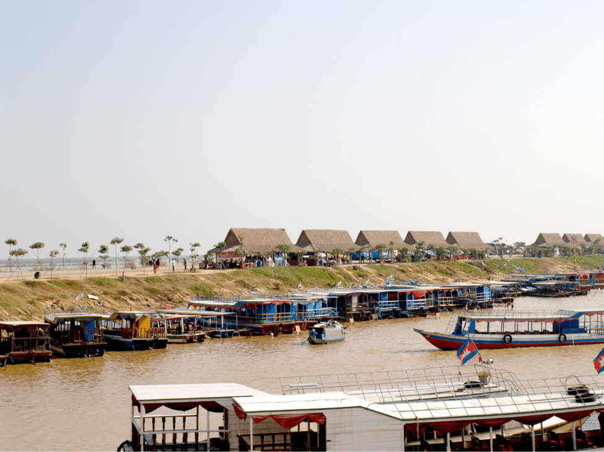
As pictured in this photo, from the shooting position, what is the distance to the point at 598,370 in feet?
67.2

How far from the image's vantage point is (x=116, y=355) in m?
40.0

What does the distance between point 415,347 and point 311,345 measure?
301 inches

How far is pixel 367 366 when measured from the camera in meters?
35.1

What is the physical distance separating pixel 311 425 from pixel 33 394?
16456 mm

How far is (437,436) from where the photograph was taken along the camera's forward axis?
17562 millimetres

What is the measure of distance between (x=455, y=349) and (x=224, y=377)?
17.1m

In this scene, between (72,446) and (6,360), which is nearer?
(72,446)

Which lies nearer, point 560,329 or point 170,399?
point 170,399

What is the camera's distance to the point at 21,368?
3528 centimetres

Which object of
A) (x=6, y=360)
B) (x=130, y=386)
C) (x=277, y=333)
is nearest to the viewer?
(x=130, y=386)

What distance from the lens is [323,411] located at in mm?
15406

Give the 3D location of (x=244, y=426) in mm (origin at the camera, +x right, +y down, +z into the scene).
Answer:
(-1619, 5656, 16531)

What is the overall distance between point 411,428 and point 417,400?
1.39 metres

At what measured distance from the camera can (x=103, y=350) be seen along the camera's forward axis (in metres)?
39.7

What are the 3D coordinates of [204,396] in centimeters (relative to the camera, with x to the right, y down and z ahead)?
(-277, 485, 1675)

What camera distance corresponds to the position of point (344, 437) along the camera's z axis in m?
15.4

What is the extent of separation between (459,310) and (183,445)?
2210 inches

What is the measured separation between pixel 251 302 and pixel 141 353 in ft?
44.4

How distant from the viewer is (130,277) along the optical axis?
6662 cm

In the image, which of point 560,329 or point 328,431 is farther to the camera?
point 560,329

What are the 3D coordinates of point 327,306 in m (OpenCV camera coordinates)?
(2.68, 8.49, 62.03)

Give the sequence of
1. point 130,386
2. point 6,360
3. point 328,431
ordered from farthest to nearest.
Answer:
point 6,360 > point 130,386 > point 328,431
